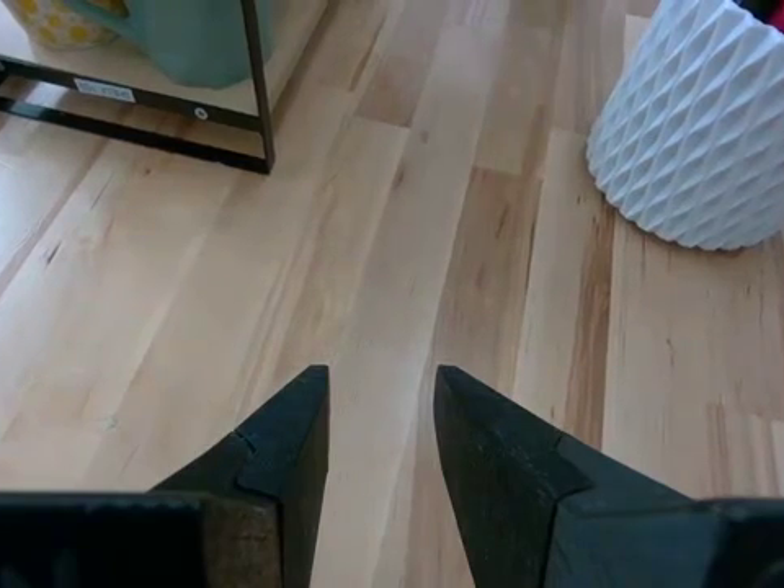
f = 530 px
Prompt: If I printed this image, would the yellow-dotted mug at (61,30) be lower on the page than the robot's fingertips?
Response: No.

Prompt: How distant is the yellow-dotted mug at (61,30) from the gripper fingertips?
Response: The gap between the jaw tips and the yellow-dotted mug at (61,30) is about 300 mm.

